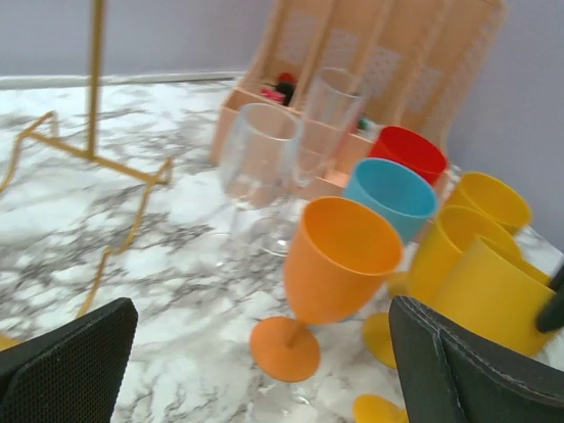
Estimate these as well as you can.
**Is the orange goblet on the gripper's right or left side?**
Right.

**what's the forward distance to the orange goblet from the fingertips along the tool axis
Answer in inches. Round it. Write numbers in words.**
Four inches.

